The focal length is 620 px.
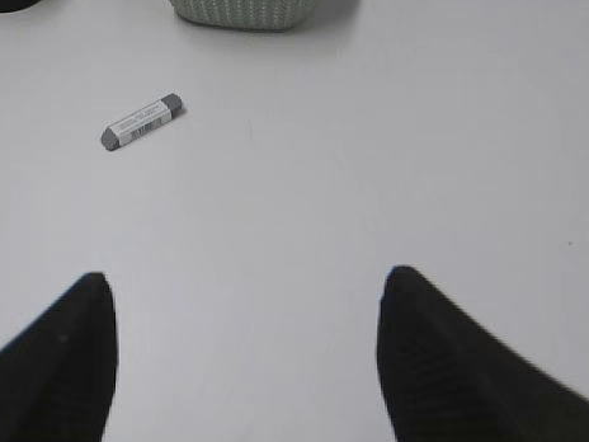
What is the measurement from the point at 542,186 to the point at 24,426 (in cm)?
39.9

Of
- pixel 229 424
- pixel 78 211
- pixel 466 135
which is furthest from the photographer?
pixel 466 135

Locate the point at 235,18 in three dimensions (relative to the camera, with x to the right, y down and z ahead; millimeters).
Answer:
(-48, -164, 495)

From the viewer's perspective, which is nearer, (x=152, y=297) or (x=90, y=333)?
(x=90, y=333)

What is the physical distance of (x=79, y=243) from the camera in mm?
386

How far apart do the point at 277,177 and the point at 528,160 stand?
0.560 ft

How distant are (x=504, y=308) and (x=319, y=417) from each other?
12.5cm

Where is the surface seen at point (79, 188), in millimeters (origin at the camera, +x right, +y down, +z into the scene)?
(-144, -22, 411)

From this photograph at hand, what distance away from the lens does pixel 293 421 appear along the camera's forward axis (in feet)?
1.079

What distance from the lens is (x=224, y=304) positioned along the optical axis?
1.197 ft

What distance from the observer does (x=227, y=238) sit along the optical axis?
0.391 metres

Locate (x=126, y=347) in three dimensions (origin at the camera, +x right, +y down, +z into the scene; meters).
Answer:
(-0.094, 0.070, 0.348)

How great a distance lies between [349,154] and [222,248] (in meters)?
0.114

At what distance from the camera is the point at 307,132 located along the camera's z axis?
44.4 centimetres

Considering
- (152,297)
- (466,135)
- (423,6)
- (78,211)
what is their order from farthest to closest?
1. (423,6)
2. (466,135)
3. (78,211)
4. (152,297)

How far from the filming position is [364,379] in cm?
34.2

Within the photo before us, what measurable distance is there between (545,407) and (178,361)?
0.944 feet

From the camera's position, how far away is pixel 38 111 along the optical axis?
0.451m

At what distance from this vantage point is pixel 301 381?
0.340m

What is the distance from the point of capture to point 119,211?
0.401 meters

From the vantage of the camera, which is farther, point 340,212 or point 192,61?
point 192,61

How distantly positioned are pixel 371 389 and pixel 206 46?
30.1cm

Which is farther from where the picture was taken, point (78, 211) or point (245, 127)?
point (245, 127)
